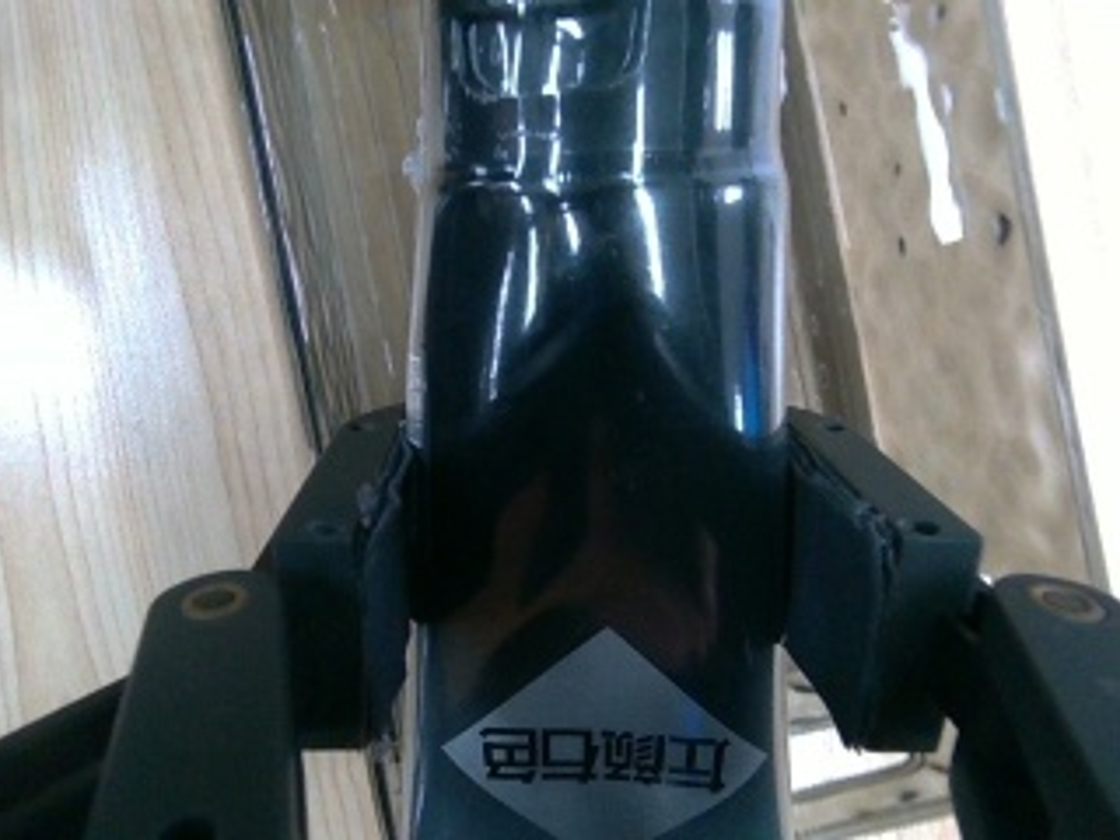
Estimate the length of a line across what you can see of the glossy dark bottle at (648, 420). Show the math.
Physical size ≈ 4.2 cm
Edges: (411, 420), (778, 420)
Size in pixels = 778 - 411 = 367 px
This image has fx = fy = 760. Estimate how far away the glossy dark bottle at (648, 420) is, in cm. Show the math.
Depth = focal length × physical size / size in pixels = 760 × 4.2 / 367 = 8.7 cm
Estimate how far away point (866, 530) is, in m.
0.075
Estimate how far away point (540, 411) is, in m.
0.083
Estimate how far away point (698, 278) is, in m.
0.081
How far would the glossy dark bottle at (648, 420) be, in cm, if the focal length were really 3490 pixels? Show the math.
Depth = focal length × physical size / size in pixels = 3490 × 4.2 / 367 = 39.9 cm
